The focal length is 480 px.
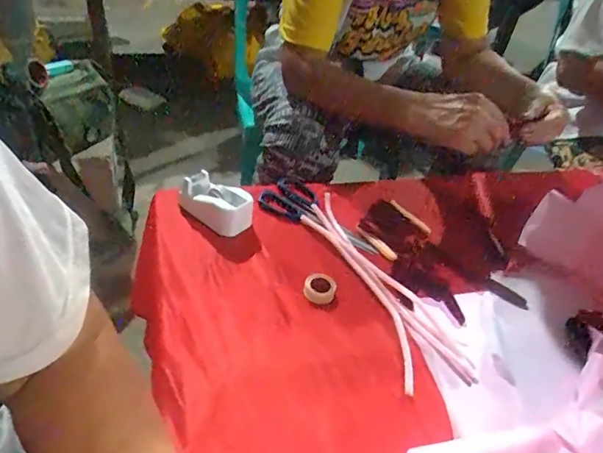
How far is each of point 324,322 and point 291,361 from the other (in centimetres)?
6.2

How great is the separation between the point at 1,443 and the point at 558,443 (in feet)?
1.414

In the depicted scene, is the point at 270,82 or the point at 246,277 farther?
the point at 270,82

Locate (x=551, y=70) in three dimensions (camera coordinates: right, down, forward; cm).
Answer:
(57.4, -35.8, 110.0)

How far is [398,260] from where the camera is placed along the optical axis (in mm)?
607

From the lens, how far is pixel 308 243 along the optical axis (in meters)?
0.627

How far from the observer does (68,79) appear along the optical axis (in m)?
1.036

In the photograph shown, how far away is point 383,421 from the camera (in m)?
0.437

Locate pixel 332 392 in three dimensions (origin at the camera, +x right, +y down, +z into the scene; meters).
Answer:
(0.030, 0.161, 0.464)

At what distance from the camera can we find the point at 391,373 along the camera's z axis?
1.577ft

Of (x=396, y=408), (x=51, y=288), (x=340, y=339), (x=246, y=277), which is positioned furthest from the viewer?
(x=246, y=277)

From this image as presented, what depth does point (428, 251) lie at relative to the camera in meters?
0.606

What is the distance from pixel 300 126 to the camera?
72.8 cm

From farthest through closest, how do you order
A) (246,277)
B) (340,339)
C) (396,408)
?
(246,277), (340,339), (396,408)

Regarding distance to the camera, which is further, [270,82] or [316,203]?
[270,82]

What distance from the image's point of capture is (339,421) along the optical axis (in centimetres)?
43.9

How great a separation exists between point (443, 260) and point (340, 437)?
0.256 meters

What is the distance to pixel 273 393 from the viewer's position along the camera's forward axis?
0.462m

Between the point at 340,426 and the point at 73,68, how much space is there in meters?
0.973

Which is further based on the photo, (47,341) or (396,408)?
(396,408)

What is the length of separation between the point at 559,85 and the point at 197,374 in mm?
984

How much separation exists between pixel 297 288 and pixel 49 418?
31.5 centimetres

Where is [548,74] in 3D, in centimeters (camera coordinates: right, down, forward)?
(57.4, -35.2, 110.8)
